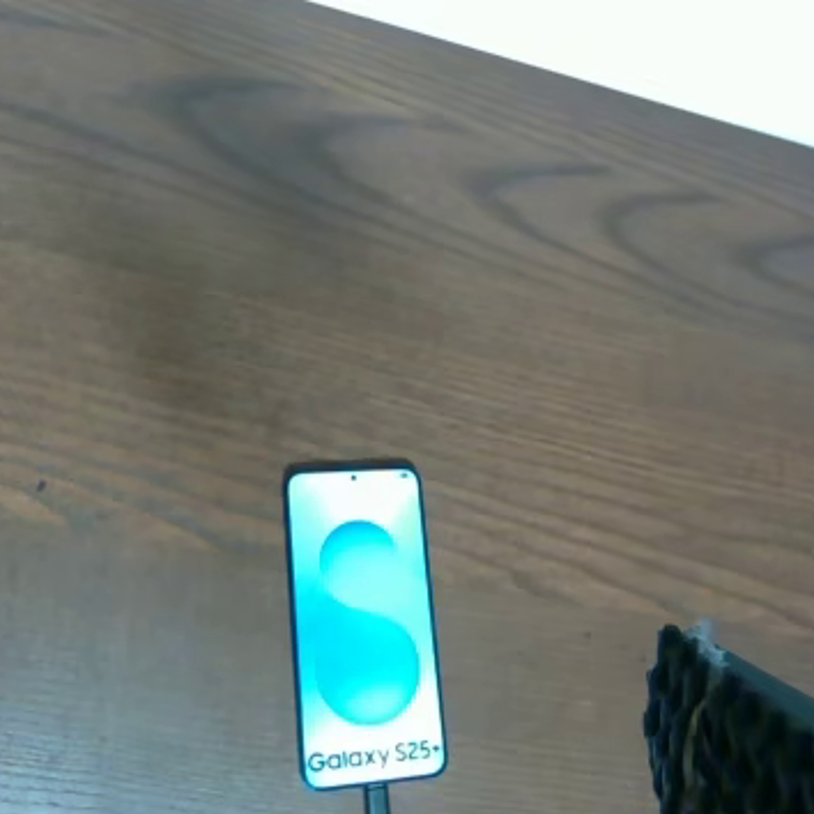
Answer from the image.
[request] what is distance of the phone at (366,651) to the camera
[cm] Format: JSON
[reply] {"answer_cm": 38.0}
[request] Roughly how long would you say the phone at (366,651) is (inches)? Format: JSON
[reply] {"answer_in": 6.3}
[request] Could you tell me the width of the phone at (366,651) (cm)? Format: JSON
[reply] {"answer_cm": 7.5}
